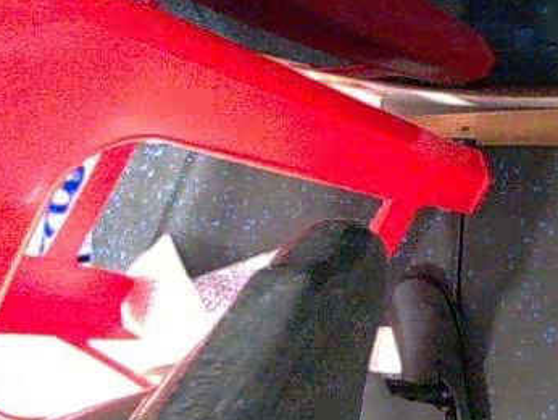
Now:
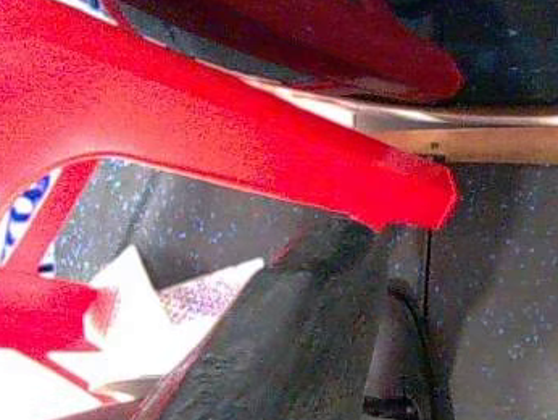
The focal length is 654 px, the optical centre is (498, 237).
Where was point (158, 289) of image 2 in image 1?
[193, 277]
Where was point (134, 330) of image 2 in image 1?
[171, 317]
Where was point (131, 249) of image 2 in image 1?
[165, 238]
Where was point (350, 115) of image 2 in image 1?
[379, 97]
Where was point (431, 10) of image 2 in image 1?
out of view
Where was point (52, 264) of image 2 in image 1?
[89, 253]
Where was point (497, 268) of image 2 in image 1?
[531, 252]
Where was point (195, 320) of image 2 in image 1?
hidden
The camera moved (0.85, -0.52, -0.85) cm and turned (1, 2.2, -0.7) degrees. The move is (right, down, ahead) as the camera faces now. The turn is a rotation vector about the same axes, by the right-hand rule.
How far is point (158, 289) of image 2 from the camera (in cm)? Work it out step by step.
Same point in image 1: (193, 277)
Lens distortion: small
Corrected for the turn = (193, 277) rotated by (-1, -2.2, 0.7) degrees = (161, 285)
Parallax in y = 285 − 289 = -4 px, too small to triangulate
Depth ≈ 75.1 cm
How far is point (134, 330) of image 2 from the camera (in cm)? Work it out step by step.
Same point in image 1: (171, 317)
Lens distortion: small
Corrected for the turn = (171, 317) rotated by (-1, -2.2, 0.7) degrees = (137, 326)
Parallax in y = 326 − 330 = -4 px, too small to triangulate
Depth ≈ 75.5 cm
